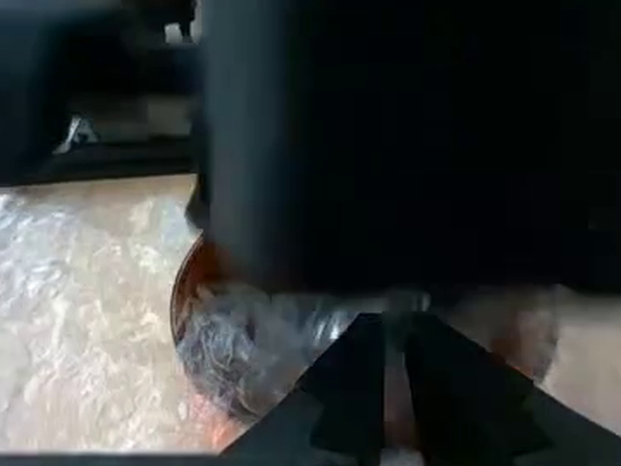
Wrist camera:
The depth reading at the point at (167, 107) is 11 centimetres.
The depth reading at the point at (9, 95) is 8 centimetres.
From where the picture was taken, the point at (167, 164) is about 35 centimetres away.
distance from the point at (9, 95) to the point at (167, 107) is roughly 3 centimetres
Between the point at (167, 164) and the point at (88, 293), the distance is 10 centimetres.
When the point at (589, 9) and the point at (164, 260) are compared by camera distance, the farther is the point at (164, 260).
